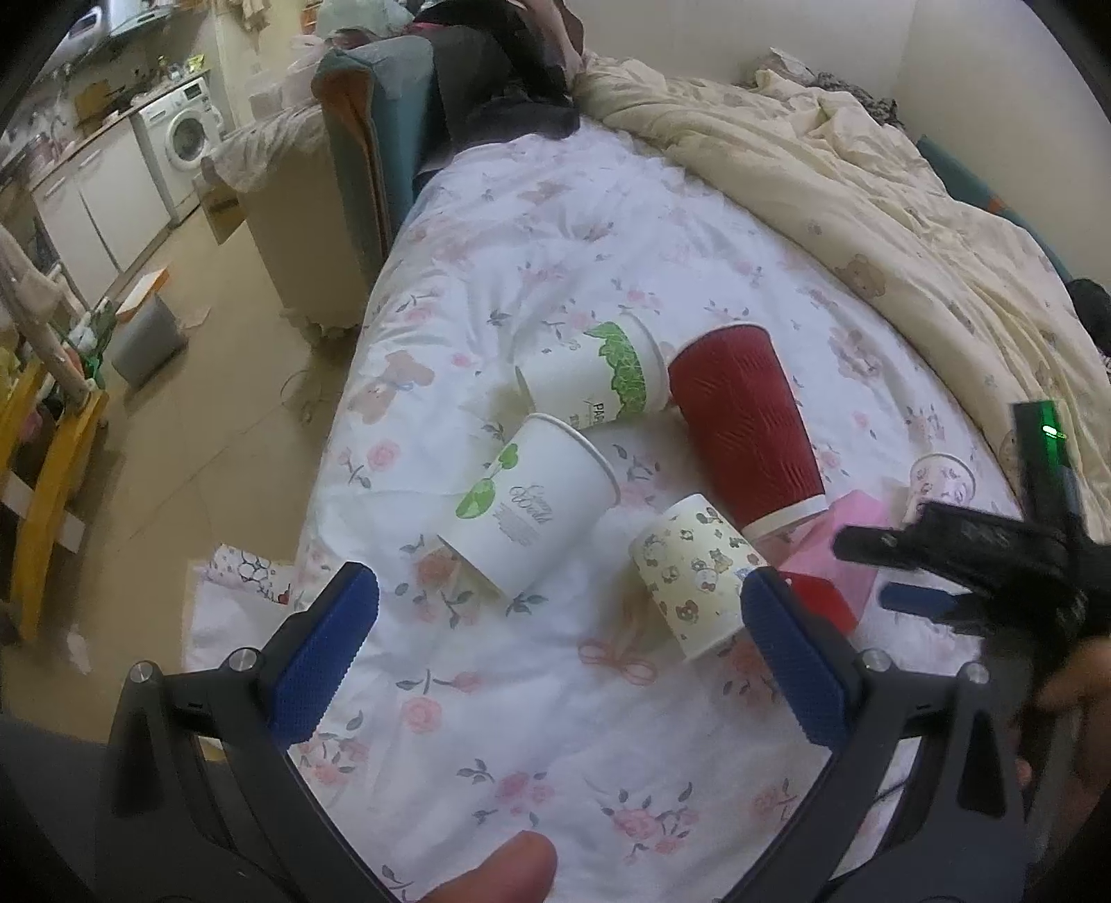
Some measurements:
estimated width of the white cup at column 535, row 506:
5.6 centimetres
estimated 3D distance, the cream quilt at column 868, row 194 to the white cup at column 535, row 506:
80.6 centimetres
the green-banded cup at column 598, row 382 real width:
5.8 centimetres
the green-banded cup at column 598, row 382 tip-to-tip length:
8.5 centimetres
spatial distance the green-banded cup at column 598, row 382 to the patterned cup at column 694, row 576:
12.3 centimetres
